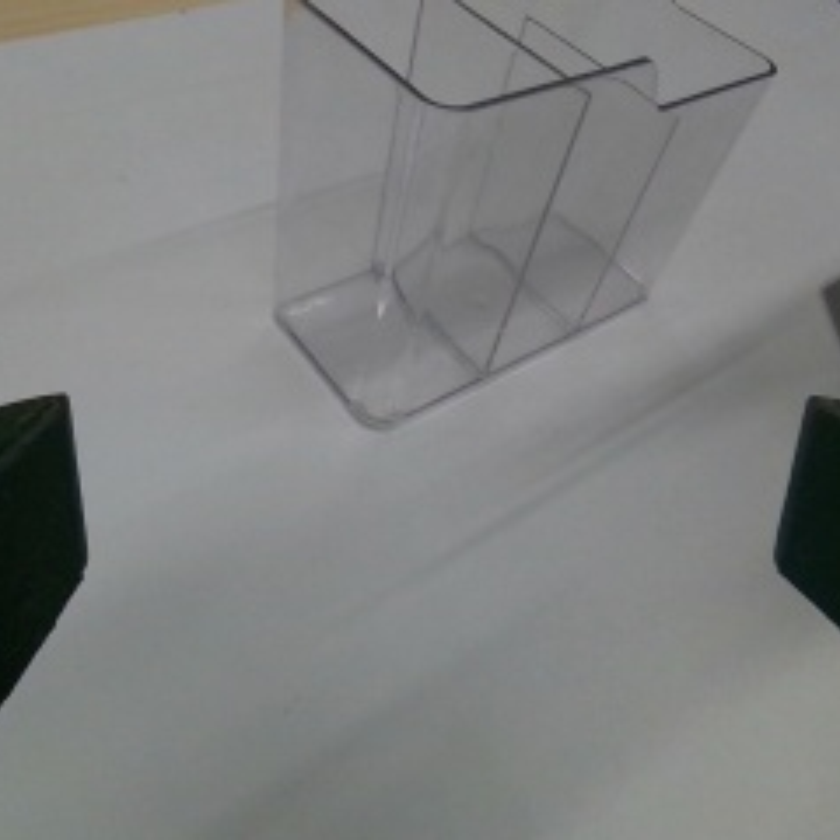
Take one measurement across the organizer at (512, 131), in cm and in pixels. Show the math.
Real span ≈ 12.8 cm
Opposite edges: (278, 213), (691, 213)
Span in pixels = 691 - 278 = 413 px
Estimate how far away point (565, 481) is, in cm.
22.0
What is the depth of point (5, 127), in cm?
28.7
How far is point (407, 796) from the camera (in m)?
0.162
